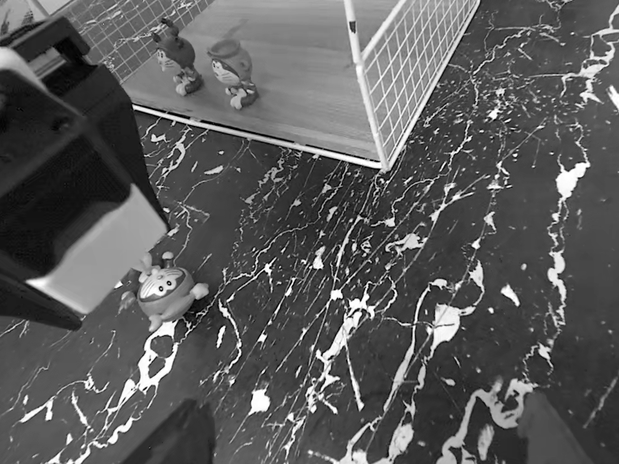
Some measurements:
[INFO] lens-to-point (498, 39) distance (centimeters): 29
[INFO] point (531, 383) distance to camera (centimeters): 17
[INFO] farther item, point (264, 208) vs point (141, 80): point (141, 80)
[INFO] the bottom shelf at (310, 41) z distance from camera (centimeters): 35
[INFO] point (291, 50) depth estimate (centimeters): 35
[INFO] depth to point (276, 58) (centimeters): 35
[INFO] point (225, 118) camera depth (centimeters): 33
